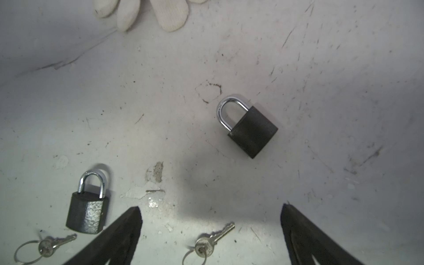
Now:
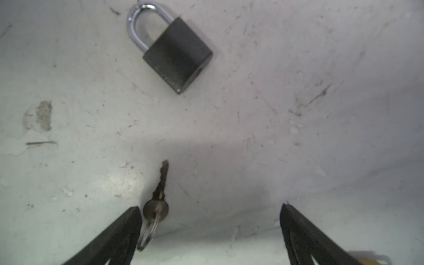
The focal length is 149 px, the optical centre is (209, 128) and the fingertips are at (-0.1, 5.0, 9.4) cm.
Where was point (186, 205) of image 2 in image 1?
[257, 247]
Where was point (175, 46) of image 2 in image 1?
[251, 127]
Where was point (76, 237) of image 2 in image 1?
[173, 264]
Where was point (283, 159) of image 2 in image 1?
[343, 212]
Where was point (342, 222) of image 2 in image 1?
out of view
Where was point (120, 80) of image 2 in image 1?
[207, 146]
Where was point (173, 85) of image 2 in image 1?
[249, 153]
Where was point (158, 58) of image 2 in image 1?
[239, 135]
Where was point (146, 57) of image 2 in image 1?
[230, 135]
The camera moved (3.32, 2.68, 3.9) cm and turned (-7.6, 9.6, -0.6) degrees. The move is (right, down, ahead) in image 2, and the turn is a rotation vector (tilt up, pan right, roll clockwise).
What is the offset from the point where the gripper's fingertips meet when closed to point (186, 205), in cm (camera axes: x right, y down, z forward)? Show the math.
Match in image 1: (257, 247)
Lens distortion: small
Corrected for the turn = (257, 247) rotated by (7.6, -9.6, 0.6) degrees = (227, 214)
Parallax in x = 227 - 186 = 41 px
Pixels from centre = 227 - 209 = 18 px
Depth = (focal length * move right - pixels from centre * move ahead) / parallax = (149 * 3.32 - 18 * 3.9) / 41 = (494.68 - 70.2) / 41 = 424.48 / 41 = 10.4 cm
Right of the camera: about -1.6 cm
Down from the camera: about 5.0 cm
Offset = (right, down, depth) - fingertips = (-1.6, 5.0, 10.4) - (-0.1, 5.0, 9.4) = (-1.5, 0.0, 1.0) cm
If I closed now, would that point be between the fingertips? maybe
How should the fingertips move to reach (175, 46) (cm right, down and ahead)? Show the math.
Match in image 1: (251, 127)
Lens distortion: small, but non-square pixels can throw off triangulation
Estimated depth: about 8.6 cm
Right of the camera: about -2.0 cm
Down from the camera: about -4.4 cm
Offset = (right, down, depth) - fingertips = (-2.0, -4.4, 8.6) - (-0.1, 5.0, 9.4) = (-1.9, -9.4, -0.8) cm
If I closed now, would that point be between the fingertips? no
